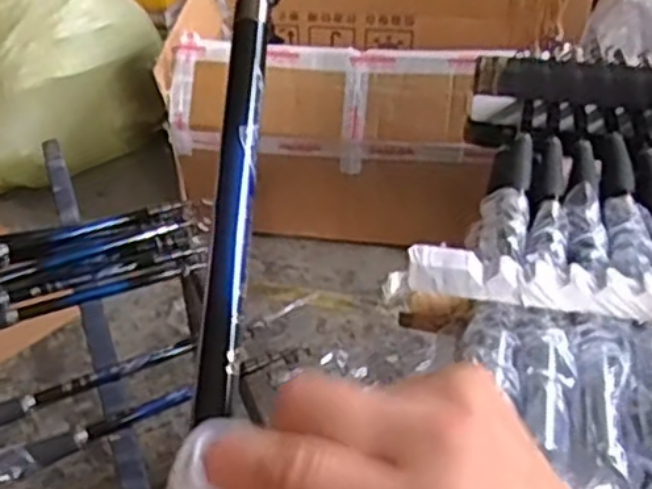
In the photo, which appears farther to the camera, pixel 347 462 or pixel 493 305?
pixel 493 305

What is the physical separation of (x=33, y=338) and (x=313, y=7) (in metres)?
0.928

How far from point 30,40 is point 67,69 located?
0.092 metres

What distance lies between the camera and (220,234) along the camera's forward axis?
282 millimetres

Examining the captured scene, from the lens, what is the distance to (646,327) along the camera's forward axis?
648mm

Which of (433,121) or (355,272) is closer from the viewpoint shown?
(433,121)

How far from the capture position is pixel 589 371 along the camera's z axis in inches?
24.67

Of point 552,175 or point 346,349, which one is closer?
point 552,175

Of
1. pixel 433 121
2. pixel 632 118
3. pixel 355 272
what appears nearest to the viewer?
pixel 632 118

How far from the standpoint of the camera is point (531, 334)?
0.650 metres

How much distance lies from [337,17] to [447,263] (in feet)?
4.027

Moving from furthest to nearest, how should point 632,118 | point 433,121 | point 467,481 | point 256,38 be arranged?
point 433,121 > point 632,118 > point 256,38 > point 467,481

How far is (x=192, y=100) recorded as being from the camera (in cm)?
148.2

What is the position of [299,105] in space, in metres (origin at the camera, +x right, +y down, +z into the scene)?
(-0.050, -0.253, 1.468)

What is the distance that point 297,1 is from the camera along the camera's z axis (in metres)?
1.776

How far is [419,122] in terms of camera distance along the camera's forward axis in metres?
1.446

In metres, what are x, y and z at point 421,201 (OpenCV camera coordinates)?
(0.176, -0.079, 1.503)

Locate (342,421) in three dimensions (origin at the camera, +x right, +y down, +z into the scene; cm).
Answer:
(0.5, 5.0, 22.5)

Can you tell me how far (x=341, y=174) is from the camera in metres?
1.528

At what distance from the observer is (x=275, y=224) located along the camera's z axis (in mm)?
1654

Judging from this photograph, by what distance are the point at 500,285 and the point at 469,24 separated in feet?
3.989

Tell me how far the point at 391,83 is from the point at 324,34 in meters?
0.442

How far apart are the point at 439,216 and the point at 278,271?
1.154 feet
